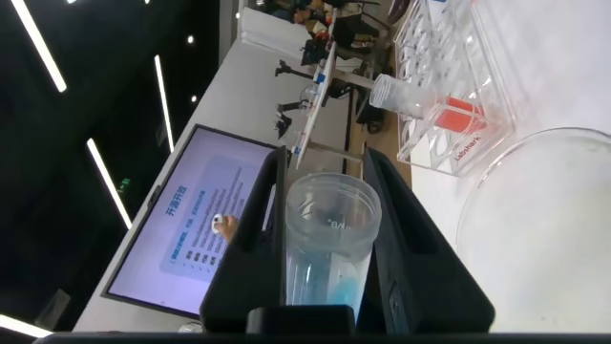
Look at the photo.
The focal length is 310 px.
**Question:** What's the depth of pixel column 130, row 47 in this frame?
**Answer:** 422.0 cm.

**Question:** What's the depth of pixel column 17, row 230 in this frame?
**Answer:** 344.4 cm.

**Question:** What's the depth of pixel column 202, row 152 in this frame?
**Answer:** 334.8 cm.

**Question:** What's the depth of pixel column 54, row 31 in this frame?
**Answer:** 332.1 cm.

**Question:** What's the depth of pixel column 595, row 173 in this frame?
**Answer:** 18.9 cm.

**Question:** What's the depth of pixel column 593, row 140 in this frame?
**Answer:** 19.6 cm.

